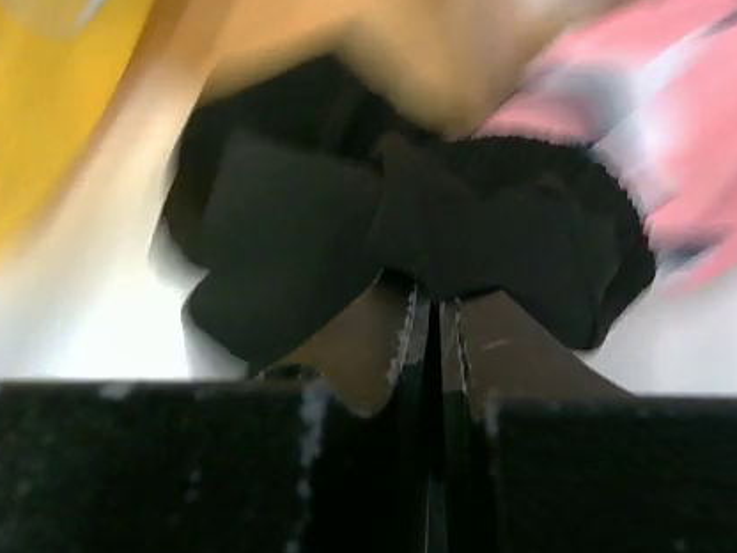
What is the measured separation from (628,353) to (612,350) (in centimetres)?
1.1

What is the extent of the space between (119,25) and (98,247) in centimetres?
18.8

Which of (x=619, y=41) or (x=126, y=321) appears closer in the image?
(x=619, y=41)

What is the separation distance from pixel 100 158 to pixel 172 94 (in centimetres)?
9.0

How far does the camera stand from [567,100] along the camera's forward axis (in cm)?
37.3

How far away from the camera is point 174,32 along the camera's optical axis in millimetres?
696

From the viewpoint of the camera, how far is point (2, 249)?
61.3cm

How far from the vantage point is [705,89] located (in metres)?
0.338

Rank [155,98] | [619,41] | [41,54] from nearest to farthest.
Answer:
[619,41] < [41,54] < [155,98]

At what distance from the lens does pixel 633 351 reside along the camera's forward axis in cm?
46.5

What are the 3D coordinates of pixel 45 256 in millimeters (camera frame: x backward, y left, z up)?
(-629, 279, 19)

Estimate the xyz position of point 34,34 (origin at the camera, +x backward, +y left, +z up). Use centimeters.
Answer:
(-52.1, 24.5, 17.9)

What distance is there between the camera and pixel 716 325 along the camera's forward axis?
0.458 metres

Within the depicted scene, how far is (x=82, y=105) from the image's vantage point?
1.892 ft

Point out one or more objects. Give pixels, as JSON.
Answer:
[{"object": "black fabric shorts", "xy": [473, 229]}]

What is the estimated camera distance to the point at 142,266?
60.0 cm

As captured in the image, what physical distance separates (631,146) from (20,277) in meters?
0.518

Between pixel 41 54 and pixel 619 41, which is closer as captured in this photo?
pixel 619 41
